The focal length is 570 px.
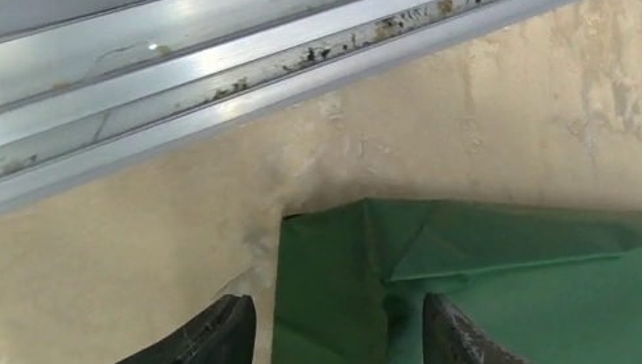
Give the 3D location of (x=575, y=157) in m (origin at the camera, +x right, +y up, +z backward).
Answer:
(0.125, 0.012, -0.271)

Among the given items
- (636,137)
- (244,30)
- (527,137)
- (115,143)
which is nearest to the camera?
(115,143)

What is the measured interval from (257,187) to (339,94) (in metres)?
0.046

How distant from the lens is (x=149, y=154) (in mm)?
189

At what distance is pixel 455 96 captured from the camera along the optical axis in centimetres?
23.3

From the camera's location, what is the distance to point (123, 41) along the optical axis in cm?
21.9

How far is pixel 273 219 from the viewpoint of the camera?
8.16 inches

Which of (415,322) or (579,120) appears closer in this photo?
(415,322)

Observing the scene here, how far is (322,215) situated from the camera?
7.72 inches

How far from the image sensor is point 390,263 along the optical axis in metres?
0.155

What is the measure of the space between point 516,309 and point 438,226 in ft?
0.117

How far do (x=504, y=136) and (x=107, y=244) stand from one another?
16.7 cm

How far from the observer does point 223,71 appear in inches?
8.54

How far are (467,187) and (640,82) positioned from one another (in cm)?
12.1

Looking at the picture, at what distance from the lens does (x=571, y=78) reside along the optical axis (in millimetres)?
261

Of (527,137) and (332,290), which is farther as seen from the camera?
(527,137)

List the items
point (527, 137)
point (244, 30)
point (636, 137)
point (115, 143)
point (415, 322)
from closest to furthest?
point (415, 322), point (115, 143), point (244, 30), point (527, 137), point (636, 137)

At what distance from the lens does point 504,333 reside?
0.168 metres

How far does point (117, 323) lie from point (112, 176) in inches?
1.93

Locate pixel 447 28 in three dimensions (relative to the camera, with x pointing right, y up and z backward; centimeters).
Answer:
(5.6, 6.7, -24.8)

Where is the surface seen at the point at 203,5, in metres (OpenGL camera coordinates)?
(-0.045, 0.069, -0.230)

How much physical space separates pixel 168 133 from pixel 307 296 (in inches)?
2.95

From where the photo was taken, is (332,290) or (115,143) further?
(115,143)
